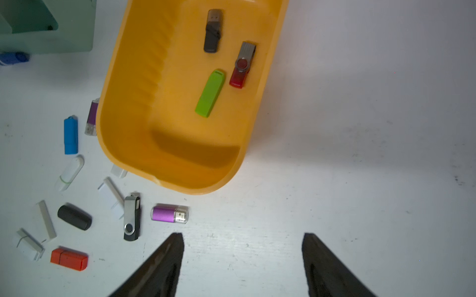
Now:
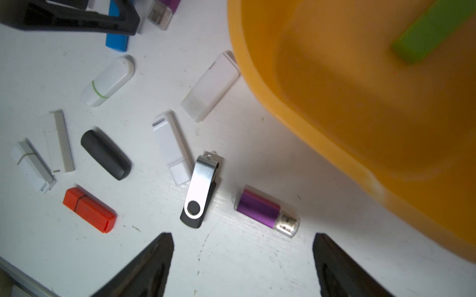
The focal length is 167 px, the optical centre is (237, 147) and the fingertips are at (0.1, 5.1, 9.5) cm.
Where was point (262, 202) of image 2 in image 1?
[164, 209]
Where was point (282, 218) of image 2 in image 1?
[177, 214]
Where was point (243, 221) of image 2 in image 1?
[161, 226]
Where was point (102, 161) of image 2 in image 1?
[72, 222]
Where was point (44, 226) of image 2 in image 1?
[39, 287]
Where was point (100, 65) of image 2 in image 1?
[63, 166]
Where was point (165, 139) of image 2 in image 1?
[106, 194]
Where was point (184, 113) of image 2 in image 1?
[113, 175]
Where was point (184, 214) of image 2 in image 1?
[125, 234]
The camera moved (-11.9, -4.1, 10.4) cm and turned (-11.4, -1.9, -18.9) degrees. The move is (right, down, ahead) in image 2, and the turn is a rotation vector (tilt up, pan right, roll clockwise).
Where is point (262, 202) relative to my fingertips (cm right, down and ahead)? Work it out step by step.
Match in image 1: (164, 209)
Lens distortion: small
Without the rotation = (164, 209) rotated by (11.4, 1.9, 18.9) degrees = (163, 149)
Parallax in x = 163 - 262 = -99 px
Pixels from centre = 163 - 237 = -74 px
Depth = (focal length * move right - pixels from centre * move ahead) / parallax = (167 * (-11.9) - (-74) * 10.4) / (-99) = (-1987.3 - (-769.6)) / (-99) = -1217.7 / (-99) = 12.3 cm
Right of the camera: about 1.8 cm
Down from the camera: about 3.7 cm
Offset = (right, down, depth) - fingertips = (1.8, 3.7, 12.3) - (0.1, 5.1, 9.5) = (1.7, -1.4, 2.8) cm
Between the fingers? no
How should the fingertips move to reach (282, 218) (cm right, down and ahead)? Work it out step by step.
Match in image 1: (177, 214)
Lens distortion: small
Without the rotation = (177, 214) rotated by (11.4, 1.9, 18.9) degrees = (174, 157)
Parallax in x = 174 - 282 = -108 px
Pixels from centre = 174 - 237 = -63 px
Depth = (focal length * move right - pixels from centre * move ahead) / parallax = (167 * (-11.9) - (-63) * 10.4) / (-108) = (-1987.3 - (-655.2)) / (-108) = -1332.1 / (-108) = 12.3 cm
Right of the camera: about 3.3 cm
Down from the camera: about 4.9 cm
Offset = (right, down, depth) - fingertips = (3.3, 4.9, 12.3) - (0.1, 5.1, 9.5) = (3.2, -0.2, 2.8) cm
Between the fingers? no
